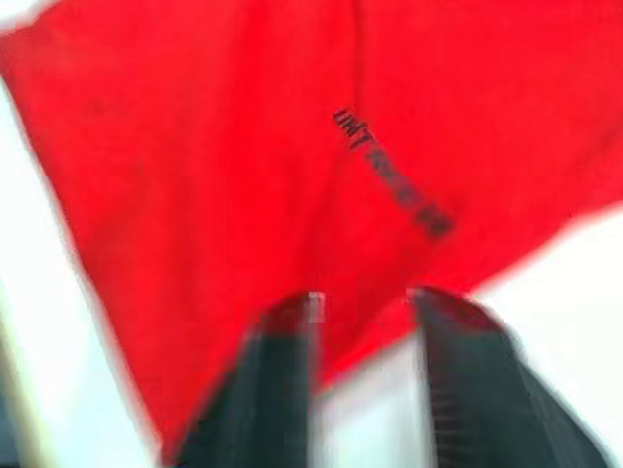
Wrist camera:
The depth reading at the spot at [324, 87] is twenty centimetres.
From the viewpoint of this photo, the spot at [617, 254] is fifteen centimetres away.
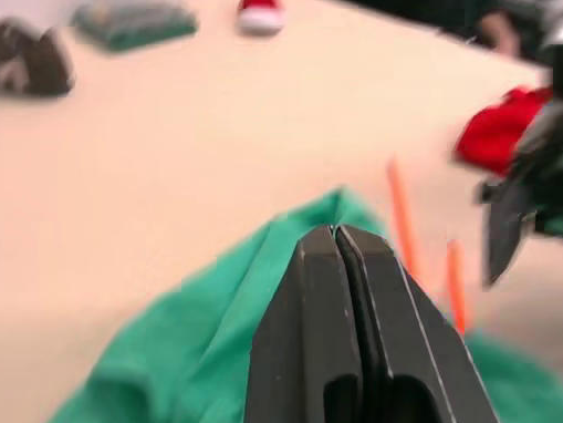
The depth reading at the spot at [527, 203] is twenty-two centimetres.
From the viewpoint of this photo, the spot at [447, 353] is six centimetres away.
